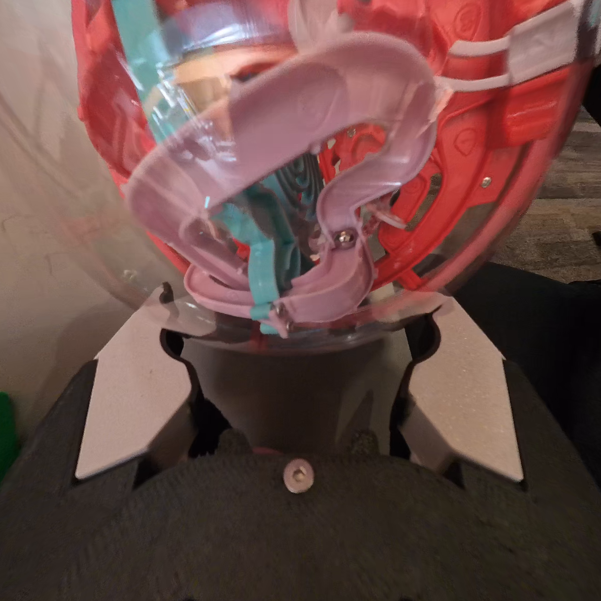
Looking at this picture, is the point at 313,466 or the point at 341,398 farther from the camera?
the point at 341,398

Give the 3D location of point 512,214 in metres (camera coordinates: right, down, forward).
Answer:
(0.062, -0.025, 0.074)

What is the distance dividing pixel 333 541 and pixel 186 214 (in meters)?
0.07

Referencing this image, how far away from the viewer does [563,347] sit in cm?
24.7

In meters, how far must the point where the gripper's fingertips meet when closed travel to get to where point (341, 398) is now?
0.08

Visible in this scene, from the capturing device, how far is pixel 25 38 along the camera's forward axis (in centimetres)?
19.1

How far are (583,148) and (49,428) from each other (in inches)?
100.69

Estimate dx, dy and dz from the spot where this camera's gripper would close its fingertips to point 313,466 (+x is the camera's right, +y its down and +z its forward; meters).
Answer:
(0.002, 0.049, -0.101)

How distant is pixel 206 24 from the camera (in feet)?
0.17

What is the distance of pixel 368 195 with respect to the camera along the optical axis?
6.6 cm

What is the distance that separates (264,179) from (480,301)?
318mm

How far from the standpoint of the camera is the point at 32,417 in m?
0.13

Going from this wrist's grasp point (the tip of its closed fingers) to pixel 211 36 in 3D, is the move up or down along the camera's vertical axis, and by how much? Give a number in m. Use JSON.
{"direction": "up", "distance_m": 0.037}

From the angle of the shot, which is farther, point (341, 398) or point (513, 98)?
point (341, 398)

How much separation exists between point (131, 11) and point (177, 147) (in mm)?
26

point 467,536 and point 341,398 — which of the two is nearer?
point 467,536

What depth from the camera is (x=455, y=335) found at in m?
0.09

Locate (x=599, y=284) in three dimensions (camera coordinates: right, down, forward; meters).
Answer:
(0.382, -0.021, 0.322)

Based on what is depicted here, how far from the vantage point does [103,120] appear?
62 mm

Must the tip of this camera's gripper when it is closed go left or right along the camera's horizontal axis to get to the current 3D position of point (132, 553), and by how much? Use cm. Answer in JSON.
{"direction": "left", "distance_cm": 2.7}

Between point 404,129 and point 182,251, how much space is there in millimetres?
61

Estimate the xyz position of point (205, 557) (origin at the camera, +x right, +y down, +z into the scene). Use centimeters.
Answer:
(-1.5, 4.0, 4.0)

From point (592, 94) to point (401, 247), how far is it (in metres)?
0.26

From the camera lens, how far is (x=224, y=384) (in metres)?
0.15

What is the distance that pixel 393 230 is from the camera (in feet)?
0.24
